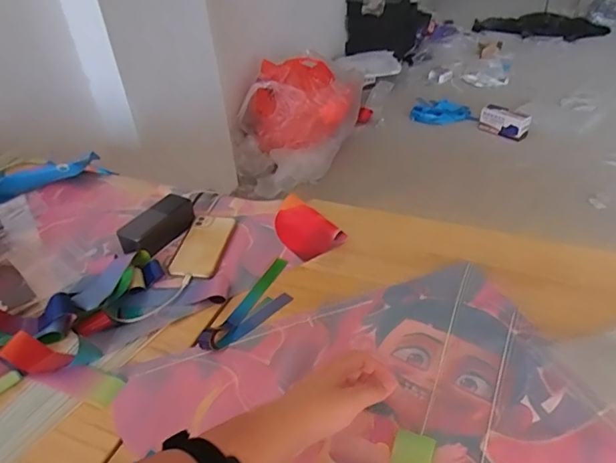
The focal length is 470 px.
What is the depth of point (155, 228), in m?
0.785
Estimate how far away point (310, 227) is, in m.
0.820
